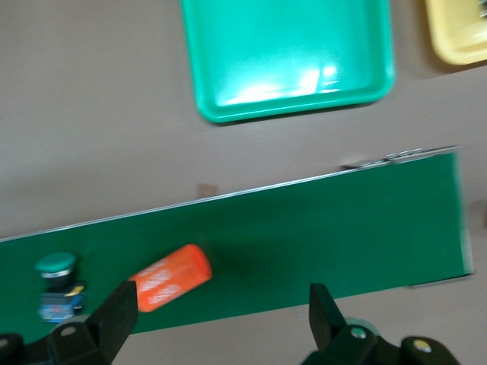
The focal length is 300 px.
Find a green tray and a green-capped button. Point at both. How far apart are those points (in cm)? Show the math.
Green tray: at (268, 57), depth: about 39.0 cm
Green-capped button: at (55, 262), depth: about 35.1 cm
Offset in the image plane: about 36.9 cm
Depth offset = 39.0 - 35.1 = 3.9 cm
Distance = sqrt(offset in the image plane^2 + depth offset^2) = sqrt(36.9^2 + 3.9^2) = 37.1 cm
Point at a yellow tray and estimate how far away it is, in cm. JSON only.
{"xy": [457, 23], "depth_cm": 37.6}
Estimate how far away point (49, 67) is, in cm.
40.2
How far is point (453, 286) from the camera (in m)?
0.420
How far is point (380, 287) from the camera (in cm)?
34.9
